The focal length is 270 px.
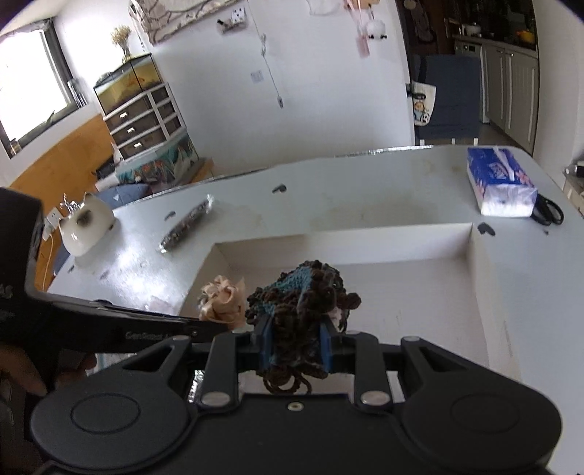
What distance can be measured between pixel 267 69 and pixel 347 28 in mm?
415

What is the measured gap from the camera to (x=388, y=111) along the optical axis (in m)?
1.125

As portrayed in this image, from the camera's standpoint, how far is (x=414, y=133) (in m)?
1.202

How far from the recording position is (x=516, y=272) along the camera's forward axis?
0.799ft

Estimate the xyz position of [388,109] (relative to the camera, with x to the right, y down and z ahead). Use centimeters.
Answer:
(43.4, -68.8, 111.9)

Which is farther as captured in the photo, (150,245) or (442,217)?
(150,245)

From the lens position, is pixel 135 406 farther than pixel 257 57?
No

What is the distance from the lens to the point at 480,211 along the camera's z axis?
12.75 inches

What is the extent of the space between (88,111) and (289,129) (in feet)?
4.165

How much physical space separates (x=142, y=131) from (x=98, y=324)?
1346 millimetres

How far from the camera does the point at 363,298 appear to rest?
0.936 ft

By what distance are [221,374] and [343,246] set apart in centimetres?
25.6

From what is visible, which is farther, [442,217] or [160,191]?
[160,191]

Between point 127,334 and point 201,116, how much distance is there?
1.437 meters

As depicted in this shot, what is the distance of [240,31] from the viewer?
90.1 cm

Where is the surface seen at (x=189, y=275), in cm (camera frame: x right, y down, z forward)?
(-16.6, 3.3, 39.6)

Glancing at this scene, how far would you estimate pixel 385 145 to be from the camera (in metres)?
1.260

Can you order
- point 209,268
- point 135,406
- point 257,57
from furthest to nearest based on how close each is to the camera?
point 257,57, point 209,268, point 135,406

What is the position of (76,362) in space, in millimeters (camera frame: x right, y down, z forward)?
(-120, 59, 102)

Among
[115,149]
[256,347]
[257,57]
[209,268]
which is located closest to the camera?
[256,347]

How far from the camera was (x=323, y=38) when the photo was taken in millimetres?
904

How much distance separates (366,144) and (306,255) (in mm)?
1146

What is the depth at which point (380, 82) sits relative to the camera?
3.360 ft
